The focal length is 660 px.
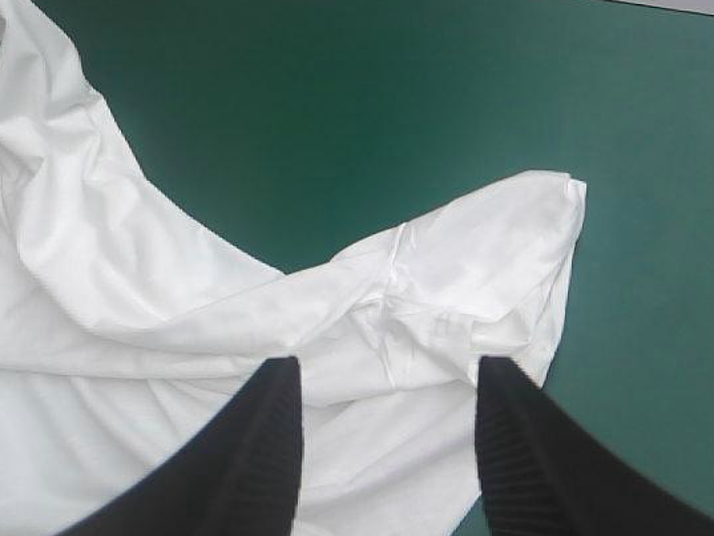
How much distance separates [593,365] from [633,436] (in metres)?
0.047

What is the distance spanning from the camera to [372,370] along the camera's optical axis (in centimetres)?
41.9

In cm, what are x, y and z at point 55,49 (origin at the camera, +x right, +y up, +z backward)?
(-25.1, 18.2, -55.1)

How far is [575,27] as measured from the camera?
54.0 centimetres

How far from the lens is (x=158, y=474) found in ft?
0.275

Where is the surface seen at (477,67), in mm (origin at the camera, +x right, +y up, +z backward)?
(101, 168, -539)

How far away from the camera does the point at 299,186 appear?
51.5 cm

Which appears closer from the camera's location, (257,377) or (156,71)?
(257,377)

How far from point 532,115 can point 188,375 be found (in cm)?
32.0

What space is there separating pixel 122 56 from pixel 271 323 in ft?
1.117

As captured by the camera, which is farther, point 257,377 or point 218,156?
point 218,156

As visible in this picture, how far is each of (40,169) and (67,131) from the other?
0.043m

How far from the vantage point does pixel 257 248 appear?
1.627 feet

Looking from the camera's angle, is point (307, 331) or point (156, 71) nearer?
point (307, 331)

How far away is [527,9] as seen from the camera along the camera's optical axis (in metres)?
0.557

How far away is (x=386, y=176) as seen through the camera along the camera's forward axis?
0.505m

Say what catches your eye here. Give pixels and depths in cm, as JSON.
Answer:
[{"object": "sleeve", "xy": [511, 229], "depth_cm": 45.0}]

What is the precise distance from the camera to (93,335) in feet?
1.535
